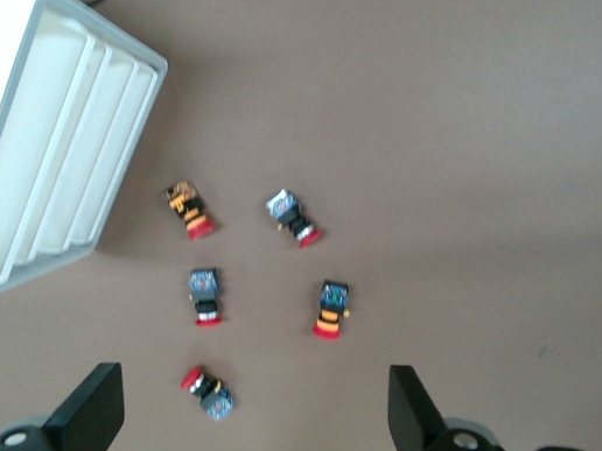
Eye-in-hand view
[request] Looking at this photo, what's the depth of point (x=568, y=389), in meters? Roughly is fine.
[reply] 0.65 meters from the camera.
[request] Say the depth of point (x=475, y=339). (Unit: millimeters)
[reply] Point (x=475, y=339) sits about 644 millimeters away.
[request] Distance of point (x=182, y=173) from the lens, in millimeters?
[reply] It's 617 millimeters away.
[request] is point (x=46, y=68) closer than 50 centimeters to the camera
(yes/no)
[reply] Yes
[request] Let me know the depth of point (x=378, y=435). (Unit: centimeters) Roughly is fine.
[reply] I'd say 67 centimeters.
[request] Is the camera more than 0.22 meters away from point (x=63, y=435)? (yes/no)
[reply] No
